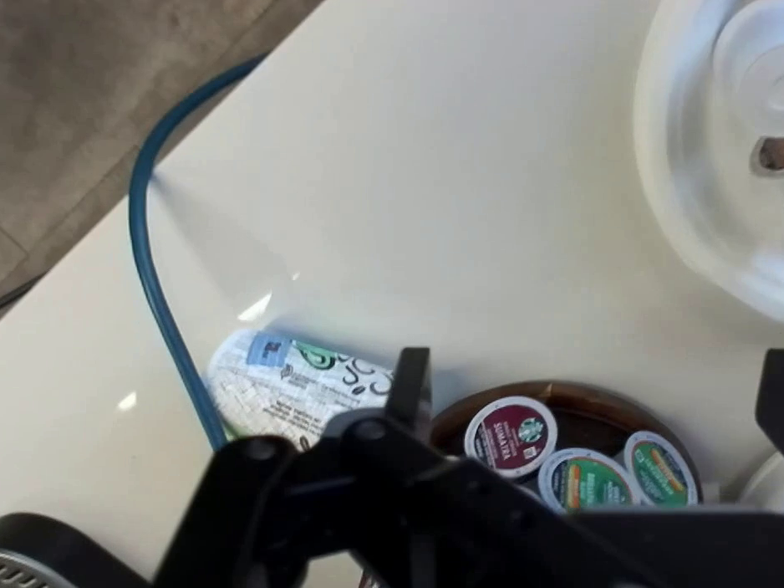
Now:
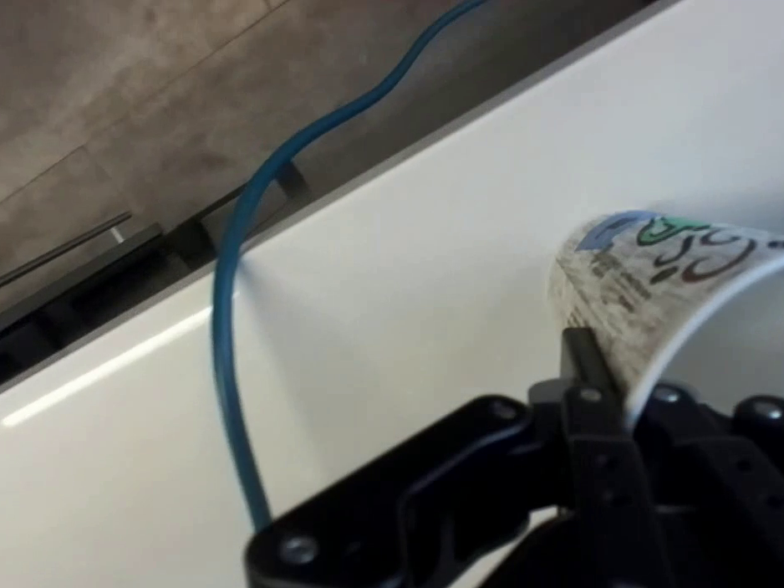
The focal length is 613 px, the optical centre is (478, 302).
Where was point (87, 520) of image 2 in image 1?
[100, 407]
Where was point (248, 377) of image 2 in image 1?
[185, 268]
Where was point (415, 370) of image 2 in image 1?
[308, 247]
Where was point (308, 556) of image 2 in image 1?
on the gripper
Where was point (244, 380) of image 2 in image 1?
[182, 272]
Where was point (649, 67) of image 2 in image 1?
out of view
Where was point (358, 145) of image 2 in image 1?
hidden
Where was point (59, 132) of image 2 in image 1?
[116, 134]
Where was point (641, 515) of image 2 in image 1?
on the gripper
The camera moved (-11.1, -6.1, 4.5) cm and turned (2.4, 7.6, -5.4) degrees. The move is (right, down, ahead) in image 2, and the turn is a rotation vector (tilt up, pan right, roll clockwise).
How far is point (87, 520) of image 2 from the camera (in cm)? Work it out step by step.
Match in image 1: (100, 407)
Lens distortion: small
Without the rotation = (100, 407) rotated by (-2.4, -7.6, 5.4) degrees = (-37, 401)
Shift in x = -37 - 87 = -124 px
Pixels from centre = -37 - 478 = -515 px
Depth = (focal length * move right - pixels from centre * move ahead) / shift = (613 * (-11.1) - (-515) * 4.5) / (-124) = (-6804.3 - (-2317.5)) / (-124) = -4486.8 / (-124) = 36.2 cm
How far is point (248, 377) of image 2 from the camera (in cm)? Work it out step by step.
Match in image 1: (185, 268)
Lens distortion: small
Without the rotation = (185, 268) rotated by (-2.4, -7.6, 5.4) degrees = (82, 259)
Shift in x = 82 - 248 = -166 px
Pixels from centre = 82 - 478 = -396 px
Depth = (focal length * move right - pixels from centre * move ahead) / shift = (613 * (-11.1) - (-396) * 4.5) / (-166) = (-6804.3 - (-1782)) / (-166) = -5022.3 / (-166) = 30.3 cm
